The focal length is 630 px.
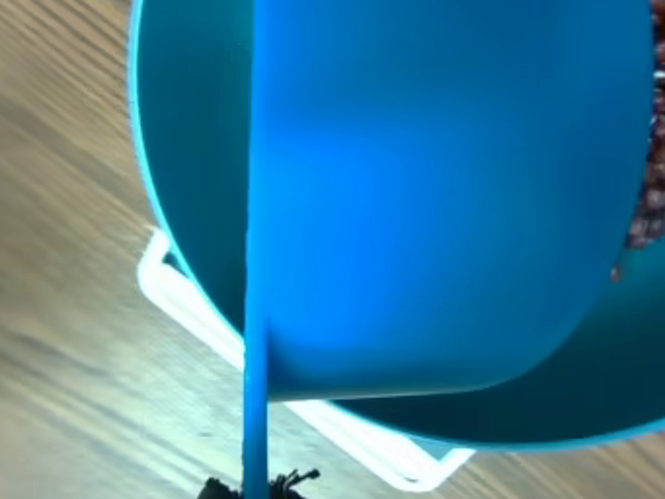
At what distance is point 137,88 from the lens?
15.8 cm

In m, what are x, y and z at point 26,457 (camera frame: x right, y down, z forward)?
(-0.171, 0.116, 0.331)

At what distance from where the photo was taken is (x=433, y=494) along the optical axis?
0.275m

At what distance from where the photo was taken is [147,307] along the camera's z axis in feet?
0.949

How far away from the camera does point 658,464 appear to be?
250 mm

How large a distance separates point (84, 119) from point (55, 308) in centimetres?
9.6

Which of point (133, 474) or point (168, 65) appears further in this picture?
point (133, 474)

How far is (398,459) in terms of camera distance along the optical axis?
25.8 cm

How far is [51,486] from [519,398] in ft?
0.917

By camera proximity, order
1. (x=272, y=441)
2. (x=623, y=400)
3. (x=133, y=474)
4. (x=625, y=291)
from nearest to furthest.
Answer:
1. (x=623, y=400)
2. (x=625, y=291)
3. (x=272, y=441)
4. (x=133, y=474)

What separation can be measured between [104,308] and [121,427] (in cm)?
6.4

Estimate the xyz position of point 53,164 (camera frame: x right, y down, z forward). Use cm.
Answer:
(-13.0, -4.0, 28.5)

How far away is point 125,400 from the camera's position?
0.304m

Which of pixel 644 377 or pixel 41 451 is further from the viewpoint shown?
pixel 41 451

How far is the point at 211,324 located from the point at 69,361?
96 millimetres

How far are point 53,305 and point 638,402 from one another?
0.259 m

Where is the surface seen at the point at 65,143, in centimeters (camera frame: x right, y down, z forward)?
(-12.2, -4.9, 28.1)

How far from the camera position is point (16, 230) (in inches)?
11.76

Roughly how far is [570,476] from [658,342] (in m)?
0.118

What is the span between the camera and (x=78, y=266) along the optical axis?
294 mm

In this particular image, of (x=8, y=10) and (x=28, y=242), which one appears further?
(x=28, y=242)

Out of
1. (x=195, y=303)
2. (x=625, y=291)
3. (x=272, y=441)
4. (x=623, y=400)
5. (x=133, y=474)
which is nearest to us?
(x=623, y=400)

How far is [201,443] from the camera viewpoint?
0.299 m
